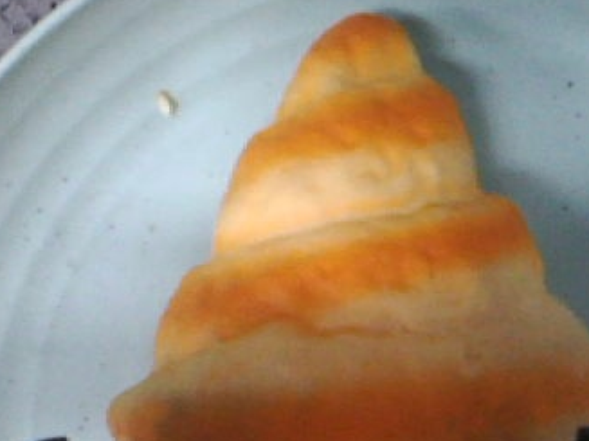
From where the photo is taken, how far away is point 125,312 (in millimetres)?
173

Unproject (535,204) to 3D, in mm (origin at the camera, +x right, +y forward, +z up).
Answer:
(48, 176, 3)

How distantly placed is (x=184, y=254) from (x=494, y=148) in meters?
0.07

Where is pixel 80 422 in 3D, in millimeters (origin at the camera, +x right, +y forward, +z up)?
(-42, 172, -39)

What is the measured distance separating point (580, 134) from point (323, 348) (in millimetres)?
78

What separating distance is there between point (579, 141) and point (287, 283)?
0.242 ft

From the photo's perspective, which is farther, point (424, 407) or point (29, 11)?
point (29, 11)

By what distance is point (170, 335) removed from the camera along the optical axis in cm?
14.7

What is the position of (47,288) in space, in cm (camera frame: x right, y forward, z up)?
(-4.7, 17.1, -1.3)

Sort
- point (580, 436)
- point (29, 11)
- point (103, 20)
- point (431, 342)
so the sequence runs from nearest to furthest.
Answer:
point (580, 436) < point (431, 342) < point (103, 20) < point (29, 11)

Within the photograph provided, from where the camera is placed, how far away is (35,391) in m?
0.17

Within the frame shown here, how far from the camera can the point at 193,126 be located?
17.3 cm

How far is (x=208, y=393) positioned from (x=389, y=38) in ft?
0.23

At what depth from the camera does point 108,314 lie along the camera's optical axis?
0.567ft

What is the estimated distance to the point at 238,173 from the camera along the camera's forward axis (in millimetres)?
153

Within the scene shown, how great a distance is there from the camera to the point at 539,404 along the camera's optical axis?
135 millimetres

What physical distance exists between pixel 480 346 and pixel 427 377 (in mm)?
11

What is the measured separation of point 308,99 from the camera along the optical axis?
15.2 cm

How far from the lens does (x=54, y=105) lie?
15.9cm

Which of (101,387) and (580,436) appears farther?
(101,387)

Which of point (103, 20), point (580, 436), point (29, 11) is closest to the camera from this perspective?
point (580, 436)

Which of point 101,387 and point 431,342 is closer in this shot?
point 431,342

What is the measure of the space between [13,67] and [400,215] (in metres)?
0.07
